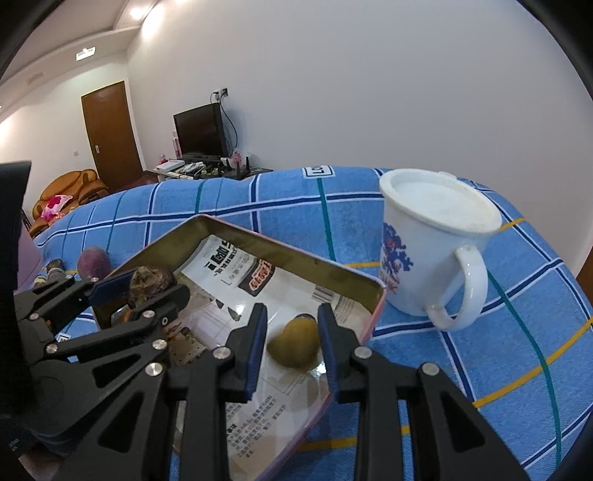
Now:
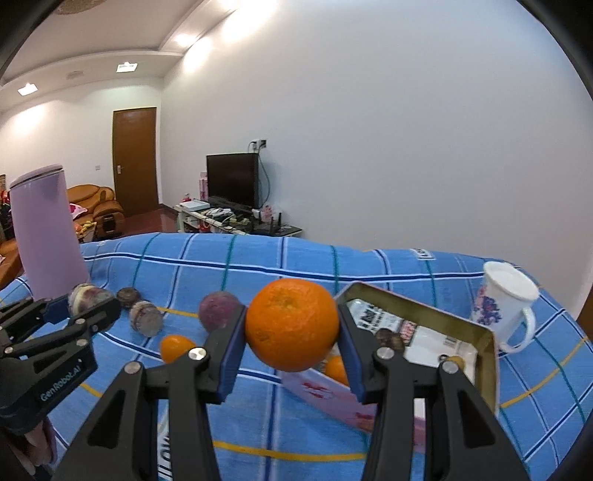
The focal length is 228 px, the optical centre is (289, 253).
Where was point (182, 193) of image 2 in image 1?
[159, 156]
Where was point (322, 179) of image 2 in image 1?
[284, 117]
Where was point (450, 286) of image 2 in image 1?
[354, 212]
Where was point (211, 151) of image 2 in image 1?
[178, 110]
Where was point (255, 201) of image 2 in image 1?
[224, 149]
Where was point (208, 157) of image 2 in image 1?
[175, 117]
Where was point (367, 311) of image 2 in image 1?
[220, 249]
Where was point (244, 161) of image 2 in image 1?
[207, 112]
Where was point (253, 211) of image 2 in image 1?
[221, 160]
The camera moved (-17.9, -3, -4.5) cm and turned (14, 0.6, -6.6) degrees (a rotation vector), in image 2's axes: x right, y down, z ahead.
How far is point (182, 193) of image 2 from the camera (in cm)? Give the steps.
Same point in image 1: (159, 156)
Lens distortion: too large to triangulate
Depth ≈ 306.8 cm
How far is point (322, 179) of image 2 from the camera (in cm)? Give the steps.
Same point in image 1: (284, 117)
Lens distortion: too large to triangulate
Depth ≈ 143.8 cm
